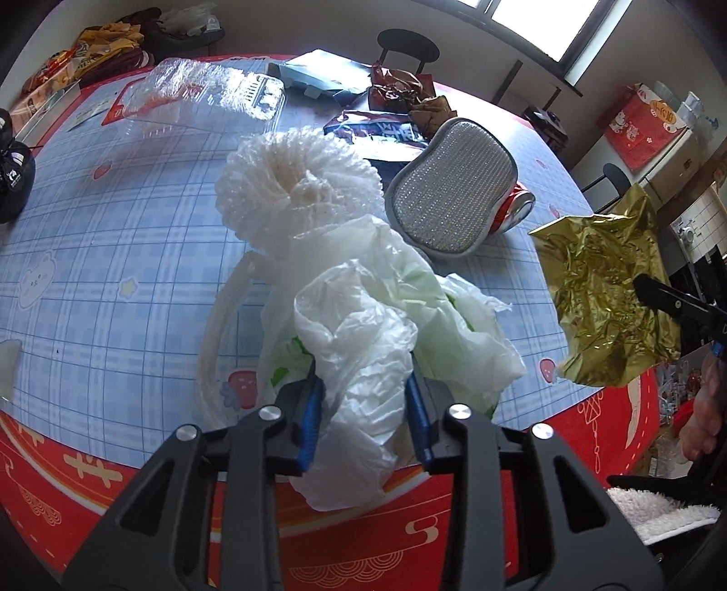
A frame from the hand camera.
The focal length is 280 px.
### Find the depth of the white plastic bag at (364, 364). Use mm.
91 mm

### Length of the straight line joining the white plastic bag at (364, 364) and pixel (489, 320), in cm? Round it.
6 cm

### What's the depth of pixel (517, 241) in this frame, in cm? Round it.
28 cm

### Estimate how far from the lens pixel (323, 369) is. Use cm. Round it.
9 cm

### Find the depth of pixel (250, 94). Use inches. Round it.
9 in

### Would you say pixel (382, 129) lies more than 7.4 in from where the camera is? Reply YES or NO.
YES

